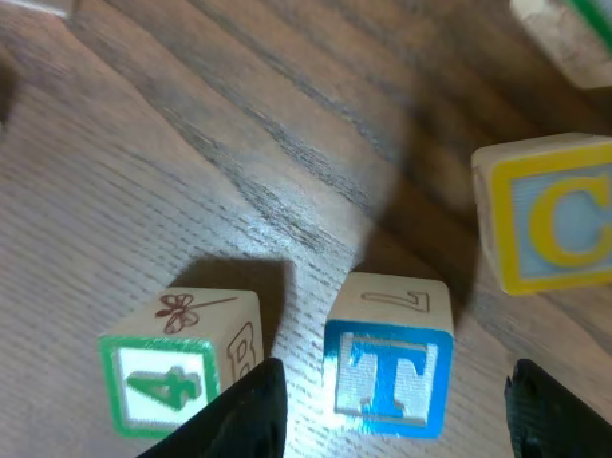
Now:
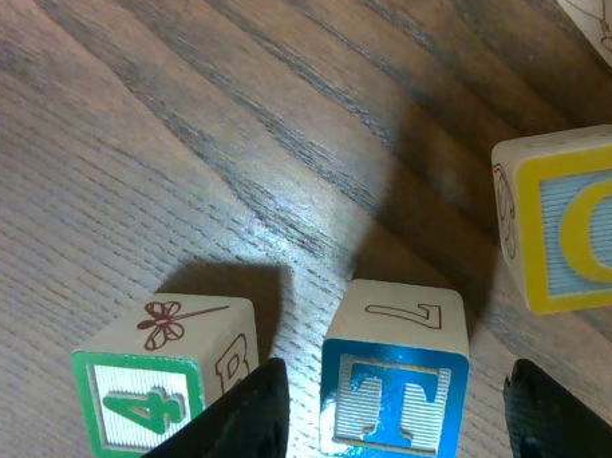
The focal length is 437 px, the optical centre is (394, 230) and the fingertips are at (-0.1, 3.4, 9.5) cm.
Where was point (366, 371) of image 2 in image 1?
[363, 348]
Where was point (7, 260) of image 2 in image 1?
[30, 259]
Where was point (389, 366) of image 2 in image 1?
[383, 343]
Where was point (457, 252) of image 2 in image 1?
[443, 247]
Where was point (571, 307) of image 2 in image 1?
[539, 288]
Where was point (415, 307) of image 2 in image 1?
[406, 294]
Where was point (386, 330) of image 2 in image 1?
[380, 313]
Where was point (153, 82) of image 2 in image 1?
[170, 96]
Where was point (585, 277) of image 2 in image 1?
[551, 263]
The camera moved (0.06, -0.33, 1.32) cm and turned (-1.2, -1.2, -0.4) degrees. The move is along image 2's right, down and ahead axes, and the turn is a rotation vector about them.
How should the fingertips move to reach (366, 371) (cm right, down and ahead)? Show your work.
In image 1: (363, 348)
Lens distortion: small
Corrected for the turn = (363, 348) rotated by (1.2, 1.2, 0.4) degrees = (372, 338)
Parallax in y = 338 - 371 = -33 px
Pixels from centre = 338 - 230 = 108 px
Depth = (focal length · move down - pixels from centre · move ahead) / parallax = (437 · (-0.33) - 108 · 1.32) / (-33) = (-144.21 - 142.56) / (-33) = -286.77 / (-33) = 8.7 cm
Right of the camera = (x - centre x) · depth / focal length = (366 - 394) · 8.7 / 437 = -0.6 cm
Down from the camera = (y - centre y) · depth / focal length = (371 - 230) · 8.7 / 437 = 2.8 cm
From the fingertips = (right, down, depth) - fingertips = (-0.6, 2.8, 8.7) - (-0.1, 3.4, 9.5) = (-0.5, -0.6, -0.8) cm
Between the fingers? yes
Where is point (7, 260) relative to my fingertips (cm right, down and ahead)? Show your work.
In image 1: (30, 259)
Lens distortion: small
Corrected for the turn = (30, 259) rotated by (1.2, 1.2, 0.4) degrees = (45, 247)
Parallax in x = 45 - 7 = 38 px
Pixels from centre = 45 - 394 = -349 px
Depth = (focal length · move right - pixels from centre · move ahead) / parallax = (437 · 0.06 - (-349) · 1.32) / 38 = (26.22 - (-460.68)) / 38 = 486.9 / 38 = 12.8 cm
Right of the camera ≈ -11.5 cm
Down from the camera ≈ 0.9 cm
From the fingertips = (right, down, depth) - fingertips = (-11.5, 0.9, 12.8) - (-0.1, 3.4, 9.5) = (-11.4, -2.5, 3.3) cm
Between the fingers? no
